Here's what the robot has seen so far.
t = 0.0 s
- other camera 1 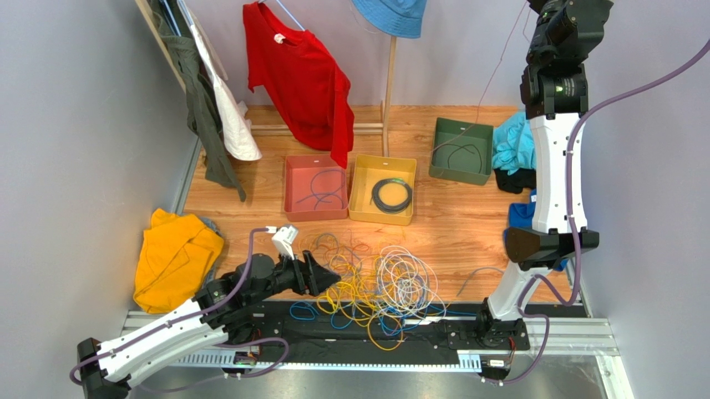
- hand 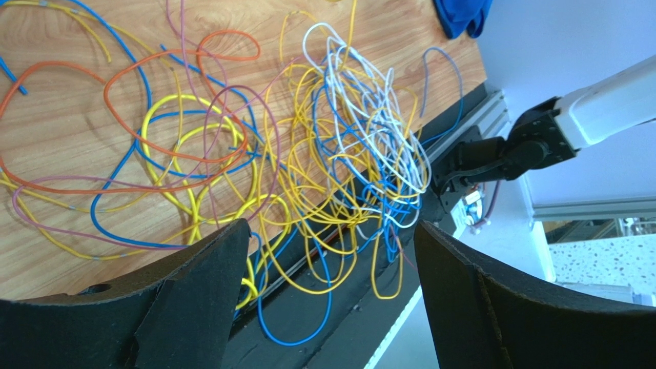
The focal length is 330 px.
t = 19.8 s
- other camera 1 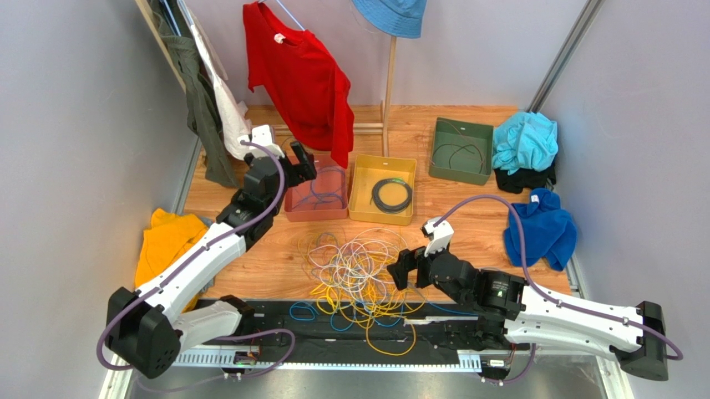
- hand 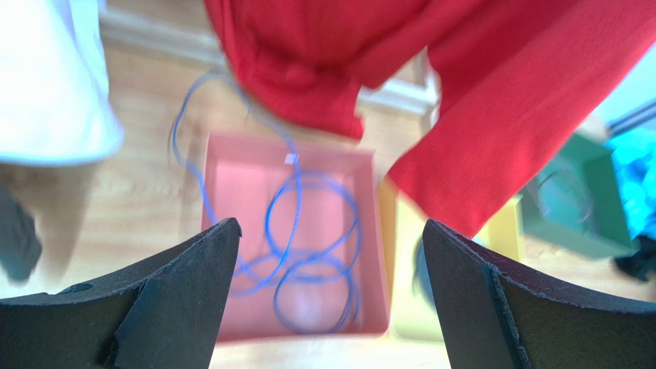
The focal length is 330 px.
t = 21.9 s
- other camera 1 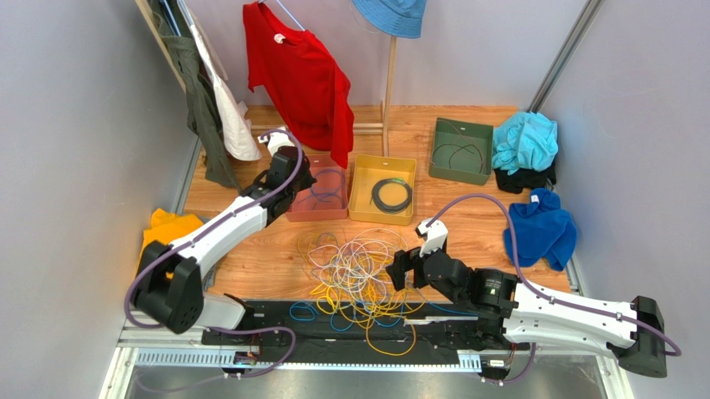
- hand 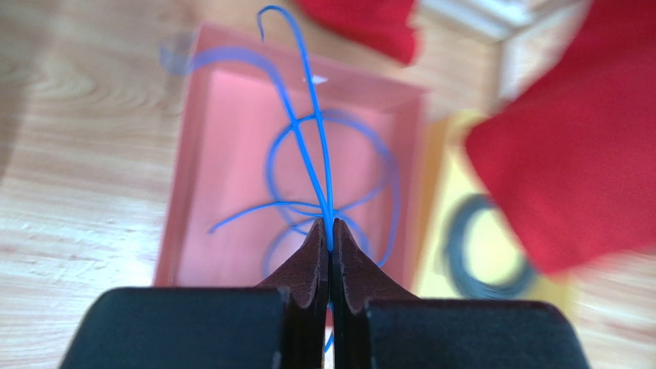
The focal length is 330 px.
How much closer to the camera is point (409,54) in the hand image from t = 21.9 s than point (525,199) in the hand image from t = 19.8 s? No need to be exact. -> 166 millimetres
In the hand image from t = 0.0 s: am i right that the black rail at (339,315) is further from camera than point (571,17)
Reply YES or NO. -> NO
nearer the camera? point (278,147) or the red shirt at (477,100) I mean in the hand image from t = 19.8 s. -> the red shirt at (477,100)
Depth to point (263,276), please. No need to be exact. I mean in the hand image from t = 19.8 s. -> 356 millimetres
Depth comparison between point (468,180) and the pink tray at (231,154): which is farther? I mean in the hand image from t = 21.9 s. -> point (468,180)
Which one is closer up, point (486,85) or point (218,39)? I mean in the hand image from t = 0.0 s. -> point (218,39)
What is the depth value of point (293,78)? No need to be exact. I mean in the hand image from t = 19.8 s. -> 395 millimetres
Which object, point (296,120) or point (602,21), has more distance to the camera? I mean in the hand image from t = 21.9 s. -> point (296,120)
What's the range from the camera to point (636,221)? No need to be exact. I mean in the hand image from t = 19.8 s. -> 561 millimetres
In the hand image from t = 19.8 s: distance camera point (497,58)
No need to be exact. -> 210 millimetres
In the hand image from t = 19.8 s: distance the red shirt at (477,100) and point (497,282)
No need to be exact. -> 151 millimetres
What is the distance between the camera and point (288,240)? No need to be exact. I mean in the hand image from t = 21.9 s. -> 290 millimetres
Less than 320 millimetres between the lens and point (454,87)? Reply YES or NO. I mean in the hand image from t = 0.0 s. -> NO
